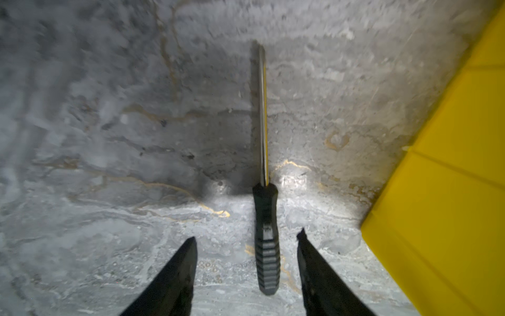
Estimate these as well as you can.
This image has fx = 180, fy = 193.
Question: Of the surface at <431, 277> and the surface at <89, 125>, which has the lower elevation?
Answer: the surface at <89, 125>

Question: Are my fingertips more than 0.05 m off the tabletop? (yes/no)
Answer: no

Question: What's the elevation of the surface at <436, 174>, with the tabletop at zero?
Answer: 0.024 m

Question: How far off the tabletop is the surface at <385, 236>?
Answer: 0.019 m

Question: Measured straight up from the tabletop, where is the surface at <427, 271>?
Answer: 0.043 m

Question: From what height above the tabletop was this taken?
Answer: 0.103 m

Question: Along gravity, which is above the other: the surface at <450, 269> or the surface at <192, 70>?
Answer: the surface at <450, 269>

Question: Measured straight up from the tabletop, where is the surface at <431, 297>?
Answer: 0.049 m

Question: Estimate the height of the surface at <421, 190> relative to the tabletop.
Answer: 0.022 m

